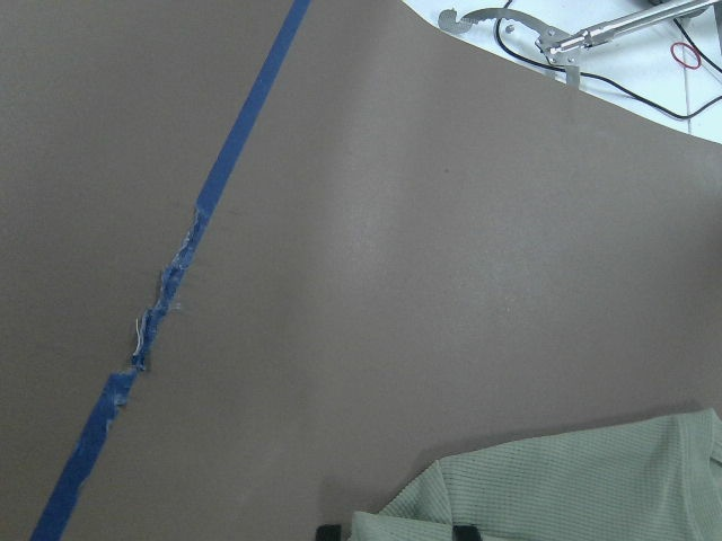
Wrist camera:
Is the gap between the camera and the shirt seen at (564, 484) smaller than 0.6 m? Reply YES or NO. YES.
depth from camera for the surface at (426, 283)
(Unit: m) Around 0.285 m.
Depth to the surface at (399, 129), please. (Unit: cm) Around 32.4 cm.
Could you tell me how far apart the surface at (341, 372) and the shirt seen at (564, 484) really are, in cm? Around 12.4 cm.
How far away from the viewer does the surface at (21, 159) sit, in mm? Around 254 mm.
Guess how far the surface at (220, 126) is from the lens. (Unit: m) Around 0.291 m.
